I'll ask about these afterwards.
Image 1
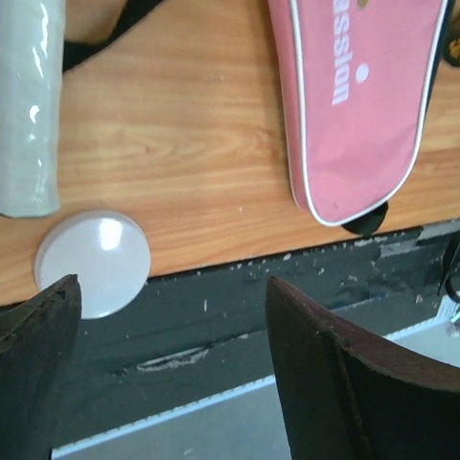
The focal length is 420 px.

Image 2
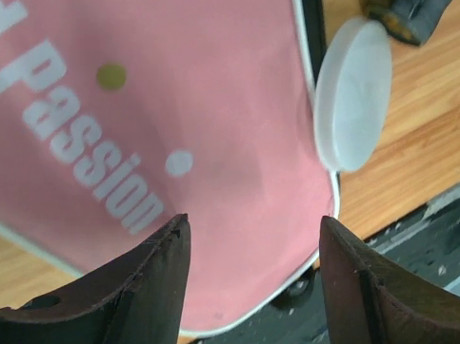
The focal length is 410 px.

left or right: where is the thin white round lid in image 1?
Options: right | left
left
